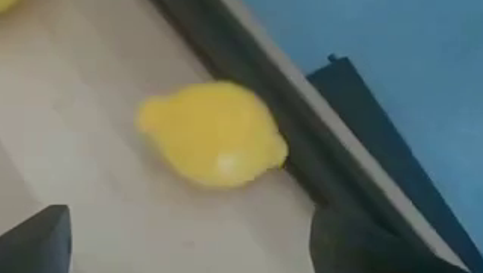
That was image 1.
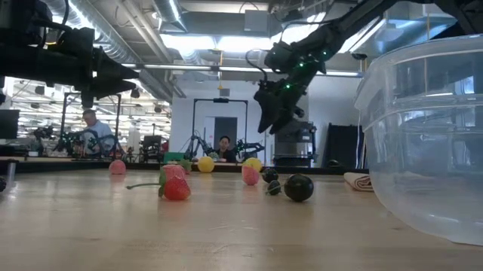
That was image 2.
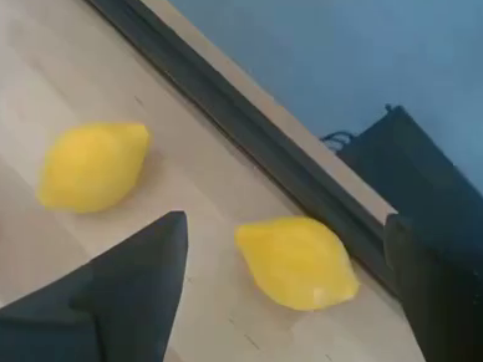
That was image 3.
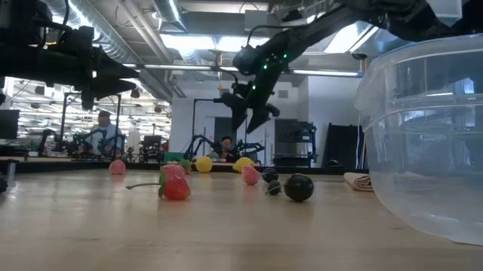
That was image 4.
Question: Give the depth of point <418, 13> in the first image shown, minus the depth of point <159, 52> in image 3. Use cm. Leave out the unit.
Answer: 72.0

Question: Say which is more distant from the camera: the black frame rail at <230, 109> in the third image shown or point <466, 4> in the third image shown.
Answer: point <466, 4> in the third image shown

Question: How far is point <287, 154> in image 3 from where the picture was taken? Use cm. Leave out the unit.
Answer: 21.6

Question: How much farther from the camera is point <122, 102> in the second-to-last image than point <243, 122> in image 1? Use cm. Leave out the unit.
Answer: 3.2

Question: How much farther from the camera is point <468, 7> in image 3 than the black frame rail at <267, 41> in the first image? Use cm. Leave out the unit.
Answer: 81.1

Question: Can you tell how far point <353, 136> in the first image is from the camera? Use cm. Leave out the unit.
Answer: 23.0

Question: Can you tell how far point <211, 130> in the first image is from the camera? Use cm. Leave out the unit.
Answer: 20.5

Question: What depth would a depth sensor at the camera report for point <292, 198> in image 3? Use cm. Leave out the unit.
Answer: 22.6

